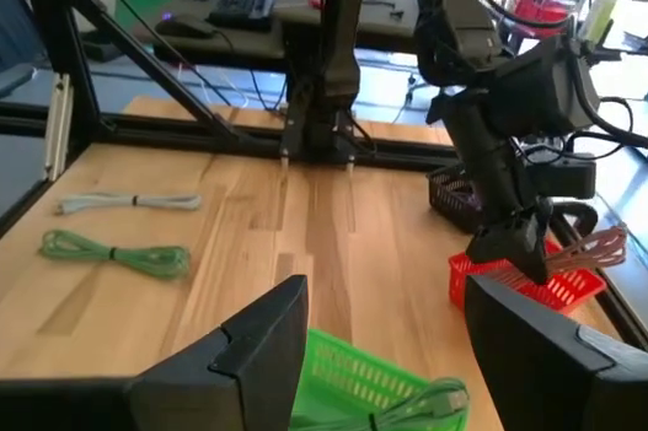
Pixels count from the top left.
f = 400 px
Right now, the green basket near 353,384 is 11 in from the gripper tips.
To be level with the red basket near 572,287, the gripper must still advance 12 in.
The left-right offset of the red basket near 572,287 with respect to the end effector is 10 in to the right.
